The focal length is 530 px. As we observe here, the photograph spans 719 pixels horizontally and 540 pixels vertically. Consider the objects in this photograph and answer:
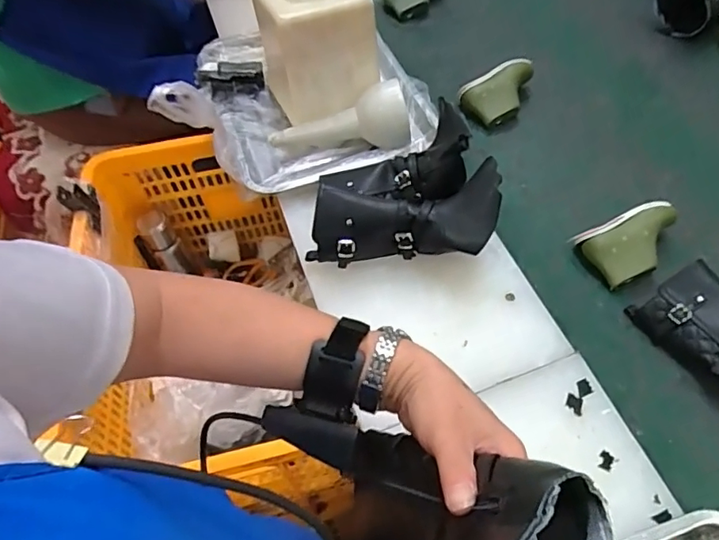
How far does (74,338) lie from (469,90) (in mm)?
752

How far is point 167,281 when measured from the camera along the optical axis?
35.8 cm

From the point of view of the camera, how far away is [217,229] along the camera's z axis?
1.139 m

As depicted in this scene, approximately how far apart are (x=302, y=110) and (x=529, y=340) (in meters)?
0.534

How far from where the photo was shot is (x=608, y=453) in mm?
491

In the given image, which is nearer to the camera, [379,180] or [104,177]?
[379,180]

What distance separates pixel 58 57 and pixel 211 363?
79.0cm

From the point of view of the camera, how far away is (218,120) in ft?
2.592

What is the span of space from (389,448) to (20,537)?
0.235 meters

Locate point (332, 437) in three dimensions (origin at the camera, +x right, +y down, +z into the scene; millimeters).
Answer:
(-18, 114, 361)

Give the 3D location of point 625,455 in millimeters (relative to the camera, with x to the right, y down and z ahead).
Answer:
(261, 182, 488)

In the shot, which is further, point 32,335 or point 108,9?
point 108,9

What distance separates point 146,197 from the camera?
1.048 m

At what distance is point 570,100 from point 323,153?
446mm

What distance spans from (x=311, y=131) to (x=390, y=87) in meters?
0.125

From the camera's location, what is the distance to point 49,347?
251 millimetres

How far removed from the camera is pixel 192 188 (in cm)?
104.6

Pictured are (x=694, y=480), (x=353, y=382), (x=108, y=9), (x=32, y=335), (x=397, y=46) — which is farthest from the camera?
(x=397, y=46)

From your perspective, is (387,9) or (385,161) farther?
(387,9)

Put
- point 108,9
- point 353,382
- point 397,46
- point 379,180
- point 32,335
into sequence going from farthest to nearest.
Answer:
point 397,46 > point 108,9 > point 379,180 > point 353,382 > point 32,335

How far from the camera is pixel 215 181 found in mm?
1043

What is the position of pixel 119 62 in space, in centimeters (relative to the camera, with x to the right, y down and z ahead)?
(-41.2, -36.0, 96.6)

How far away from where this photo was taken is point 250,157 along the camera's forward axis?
751 millimetres
